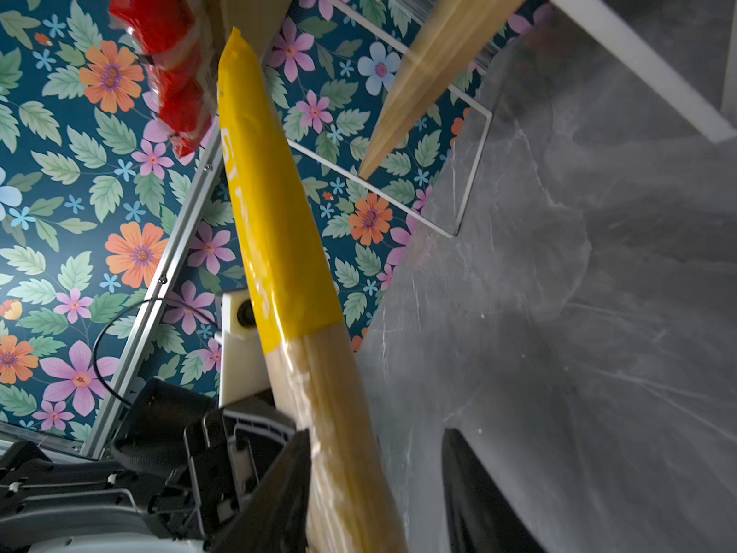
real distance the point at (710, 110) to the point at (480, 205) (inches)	9.9
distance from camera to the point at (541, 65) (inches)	16.0
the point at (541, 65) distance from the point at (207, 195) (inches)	22.3
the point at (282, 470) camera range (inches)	2.9
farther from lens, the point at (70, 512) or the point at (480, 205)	point at (480, 205)
